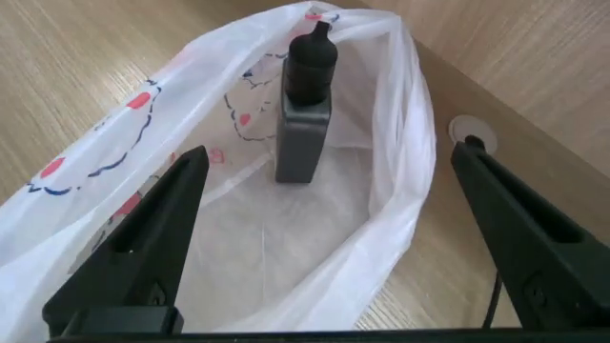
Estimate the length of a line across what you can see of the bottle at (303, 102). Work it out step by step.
True span ≈ 3.4 cm
Opposite edges: (282, 100), (331, 105)
Span in the image = sqrt((331 - 282)^2 + (105 - 100)^2) = 49 px
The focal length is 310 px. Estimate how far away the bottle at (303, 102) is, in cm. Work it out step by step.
Distance from the camera = focal length * true span / span in the image = 310 * 3.4 / 49 = 21.5 cm
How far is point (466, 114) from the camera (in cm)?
37.4
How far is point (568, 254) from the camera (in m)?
0.071
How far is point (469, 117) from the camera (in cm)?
37.1
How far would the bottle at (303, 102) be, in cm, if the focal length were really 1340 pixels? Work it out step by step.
Distance from the camera = focal length * true span / span in the image = 1340 * 3.4 / 49 = 93.0 cm
